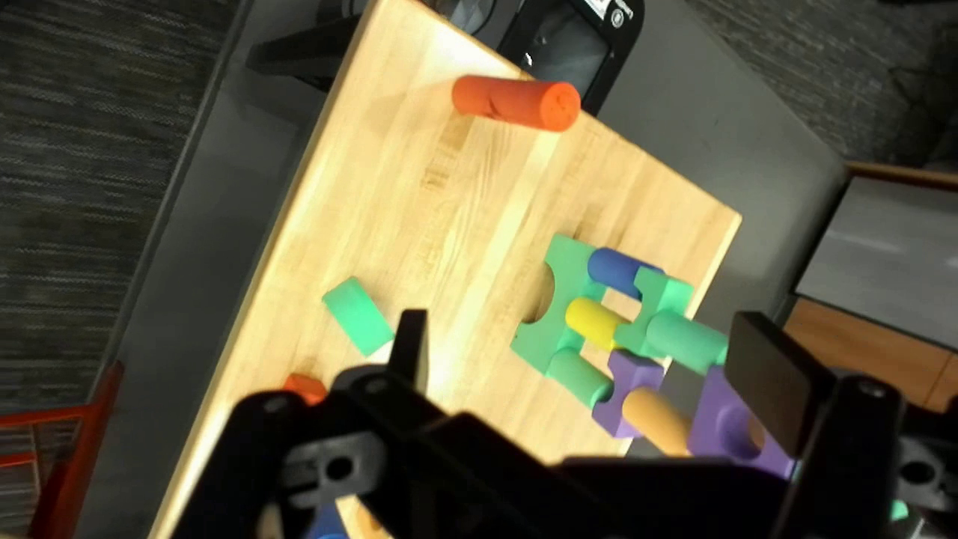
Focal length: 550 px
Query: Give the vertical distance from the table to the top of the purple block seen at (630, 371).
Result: Its top is 19.5 centimeters up.
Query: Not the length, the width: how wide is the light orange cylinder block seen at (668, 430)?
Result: Just about 3.5 centimeters.
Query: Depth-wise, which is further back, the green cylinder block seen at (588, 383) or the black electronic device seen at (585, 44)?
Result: The black electronic device is further.
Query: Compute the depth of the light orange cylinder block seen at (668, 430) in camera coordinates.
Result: It's 46.0 centimeters away.
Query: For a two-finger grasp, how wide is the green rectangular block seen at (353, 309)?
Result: 3.7 centimeters wide.
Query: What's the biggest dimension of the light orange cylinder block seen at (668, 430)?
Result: It comes to about 6.7 centimeters.
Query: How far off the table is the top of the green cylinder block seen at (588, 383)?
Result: Its top is 15.5 centimeters up.
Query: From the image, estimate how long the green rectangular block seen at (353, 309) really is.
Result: Best guess, 7.2 centimeters.
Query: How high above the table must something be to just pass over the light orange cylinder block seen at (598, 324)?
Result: It reaches 14.5 centimeters.
